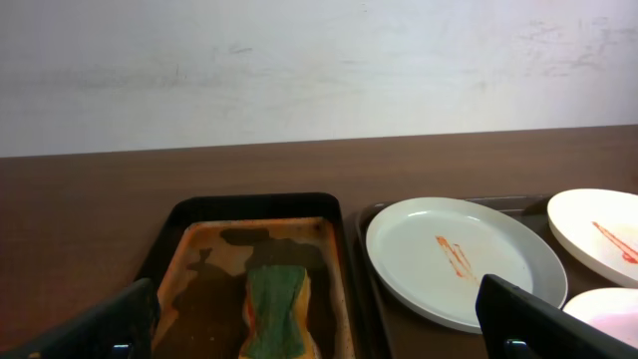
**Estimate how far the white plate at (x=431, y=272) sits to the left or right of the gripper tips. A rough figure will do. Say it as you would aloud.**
Right: eleven centimetres

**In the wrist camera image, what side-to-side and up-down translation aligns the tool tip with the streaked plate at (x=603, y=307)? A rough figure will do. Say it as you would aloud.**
Right: twenty-five centimetres and down: fifteen centimetres

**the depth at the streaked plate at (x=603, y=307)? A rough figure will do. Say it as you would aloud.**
Twenty-eight centimetres

